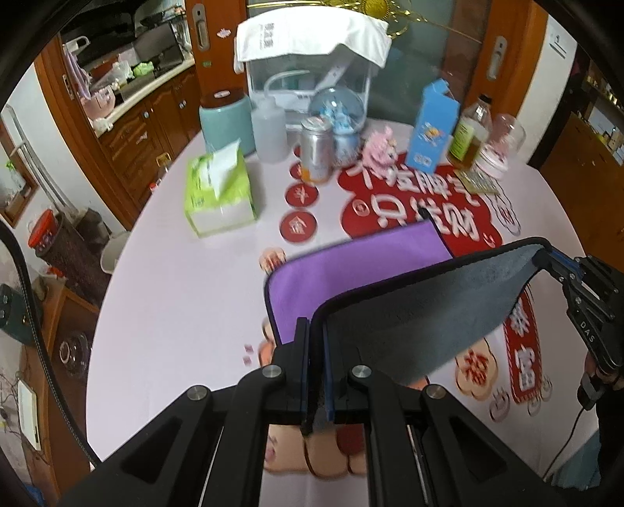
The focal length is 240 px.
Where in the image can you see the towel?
[362,270]

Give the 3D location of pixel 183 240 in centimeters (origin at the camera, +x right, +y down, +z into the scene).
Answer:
(-20.5, -3.8, 34.6)

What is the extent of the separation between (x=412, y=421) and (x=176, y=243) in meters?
0.39

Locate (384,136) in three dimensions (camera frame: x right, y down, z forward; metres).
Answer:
(0.129, -0.225, 0.365)

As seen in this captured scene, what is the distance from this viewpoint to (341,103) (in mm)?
341

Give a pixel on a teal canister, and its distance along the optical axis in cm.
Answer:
(227, 125), 36.7 cm

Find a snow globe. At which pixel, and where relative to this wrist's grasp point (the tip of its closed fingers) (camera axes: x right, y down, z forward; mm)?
[340, 108], offset (51, -302, 217)

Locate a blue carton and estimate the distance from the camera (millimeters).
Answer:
[431, 127], 350 millimeters

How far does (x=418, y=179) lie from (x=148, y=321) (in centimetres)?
53.6

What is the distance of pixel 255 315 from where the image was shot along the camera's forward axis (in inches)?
11.45

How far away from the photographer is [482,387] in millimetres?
236

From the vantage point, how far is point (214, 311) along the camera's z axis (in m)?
0.29

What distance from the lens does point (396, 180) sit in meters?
0.42

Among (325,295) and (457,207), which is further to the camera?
(457,207)

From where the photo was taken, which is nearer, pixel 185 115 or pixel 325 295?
pixel 325 295

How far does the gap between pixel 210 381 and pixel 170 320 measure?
4.01 inches

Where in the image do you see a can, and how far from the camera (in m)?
(318, 149), 0.345 m

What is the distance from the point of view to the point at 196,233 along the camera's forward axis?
13.35 inches

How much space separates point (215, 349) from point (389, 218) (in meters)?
0.32

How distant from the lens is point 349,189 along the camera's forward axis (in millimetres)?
404

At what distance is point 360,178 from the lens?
1.380ft

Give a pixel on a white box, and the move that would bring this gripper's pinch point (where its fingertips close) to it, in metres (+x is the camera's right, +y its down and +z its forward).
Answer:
(312, 58), offset (0.004, -0.428, 0.203)

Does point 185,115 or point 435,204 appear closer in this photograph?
point 435,204
